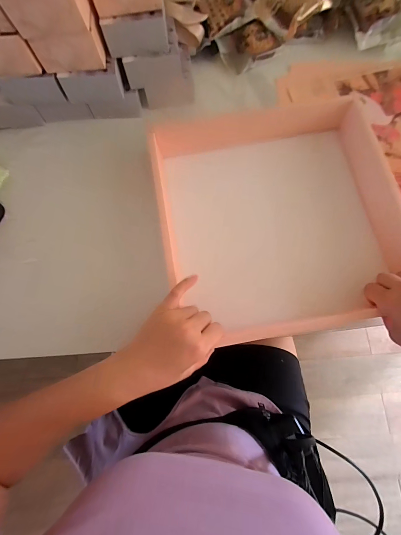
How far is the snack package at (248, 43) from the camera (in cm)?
49.2
